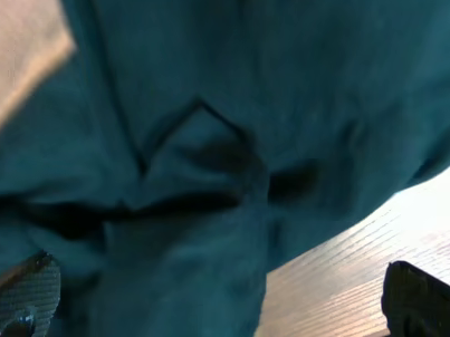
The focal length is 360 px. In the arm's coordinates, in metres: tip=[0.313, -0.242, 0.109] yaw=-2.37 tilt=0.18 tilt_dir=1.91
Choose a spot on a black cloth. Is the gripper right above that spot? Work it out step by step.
Black cloth: pixel (290, 74)
Where the gripper would land: (238, 93)
Error right in the picture ~ 0.025 m
Error up in the picture ~ 0.011 m
Picture right, in the arm's axes = (cos(yaw), sin(yaw)) = (cos(-2.37), sin(-2.37)) = (-0.717, -0.697)
Picture up, in the arm's axes = (-sin(yaw), cos(yaw)) = (0.697, -0.717)
Move = error right * picture right + error up * picture up = 0.025 * (-0.717, -0.697) + 0.011 * (0.697, -0.717) = (-0.010, -0.025) m
Goal = tip + move = (0.313, -0.242) + (-0.010, -0.025) = (0.303, -0.267) m
Distance to move = sqrt((-0.010)**2 + (-0.025)**2) = 0.027 m
Lined up (within 0.02 m)? 0.027 >= 0.02, so no
